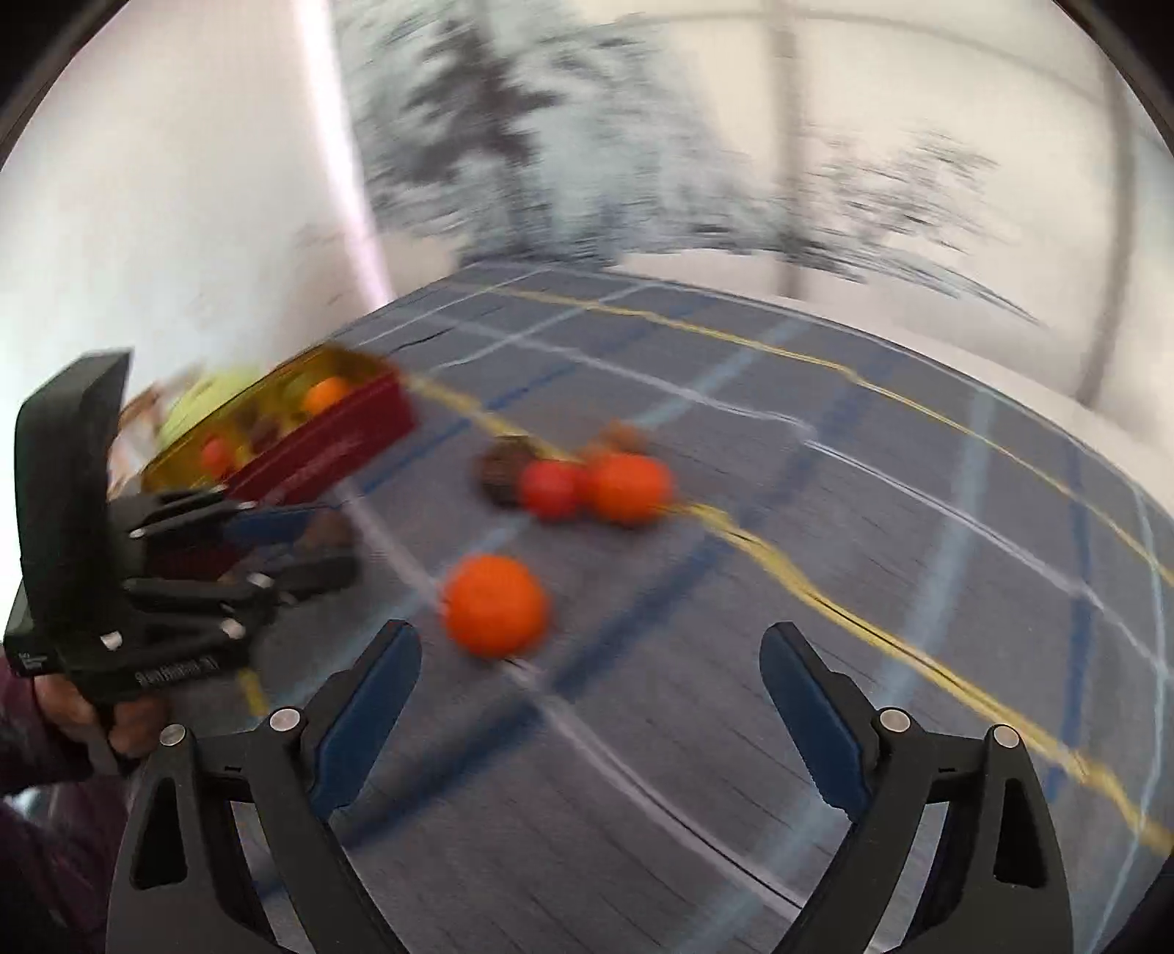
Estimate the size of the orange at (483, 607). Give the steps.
Actual size ≈ 4.3 cm
Endpoints: (440, 607), (550, 607)
Size in pixels = 550 - 440 = 110 px
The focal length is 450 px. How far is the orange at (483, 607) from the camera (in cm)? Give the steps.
Depth = focal length * actual size / size in pixels = 450 * 4.3 / 110 = 17.6 cm
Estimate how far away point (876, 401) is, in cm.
28.8
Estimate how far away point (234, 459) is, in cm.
33.2
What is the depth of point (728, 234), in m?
0.568
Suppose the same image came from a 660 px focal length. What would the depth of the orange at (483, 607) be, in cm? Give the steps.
Depth = focal length * actual size / size in pixels = 660 * 4.3 / 110 = 25.8 cm
